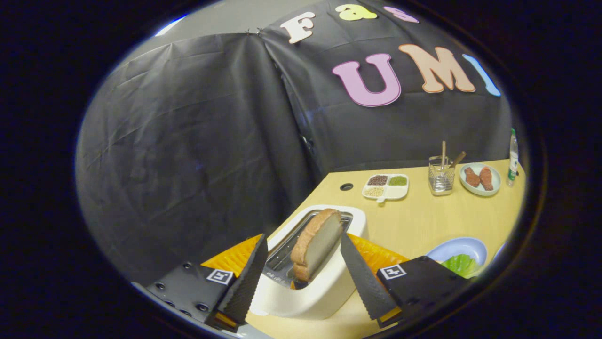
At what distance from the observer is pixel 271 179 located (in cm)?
76.6

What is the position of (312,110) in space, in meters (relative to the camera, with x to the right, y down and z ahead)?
(0.047, -0.410, 0.786)

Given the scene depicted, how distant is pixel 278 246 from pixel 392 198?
1.286ft

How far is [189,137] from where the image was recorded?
0.494 m

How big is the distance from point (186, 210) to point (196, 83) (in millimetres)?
670

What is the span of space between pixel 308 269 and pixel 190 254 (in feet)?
2.226

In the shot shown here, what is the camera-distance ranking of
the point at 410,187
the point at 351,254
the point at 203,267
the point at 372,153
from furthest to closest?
the point at 372,153
the point at 410,187
the point at 351,254
the point at 203,267

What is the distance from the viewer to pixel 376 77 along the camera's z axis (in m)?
0.519

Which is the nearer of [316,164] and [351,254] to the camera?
[351,254]

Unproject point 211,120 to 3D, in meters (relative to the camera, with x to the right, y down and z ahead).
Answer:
(-0.410, -0.277, 0.552)

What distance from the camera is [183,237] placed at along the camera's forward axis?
1.496ft

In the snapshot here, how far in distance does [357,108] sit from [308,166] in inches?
18.18

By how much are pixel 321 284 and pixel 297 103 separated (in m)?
0.904

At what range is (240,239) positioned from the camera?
64.0 cm

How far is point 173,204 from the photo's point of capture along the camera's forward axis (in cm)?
45.3

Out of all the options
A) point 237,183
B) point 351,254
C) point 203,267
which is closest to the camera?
point 203,267

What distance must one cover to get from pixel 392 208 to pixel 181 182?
2.540 feet

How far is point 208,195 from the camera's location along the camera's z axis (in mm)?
555

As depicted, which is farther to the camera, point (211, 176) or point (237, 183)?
point (237, 183)

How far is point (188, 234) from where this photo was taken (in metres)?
0.474

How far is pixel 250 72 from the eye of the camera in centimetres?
62.9

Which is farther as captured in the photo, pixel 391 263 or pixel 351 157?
pixel 351 157

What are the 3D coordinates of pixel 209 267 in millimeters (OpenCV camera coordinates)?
(-61, 68, 68)
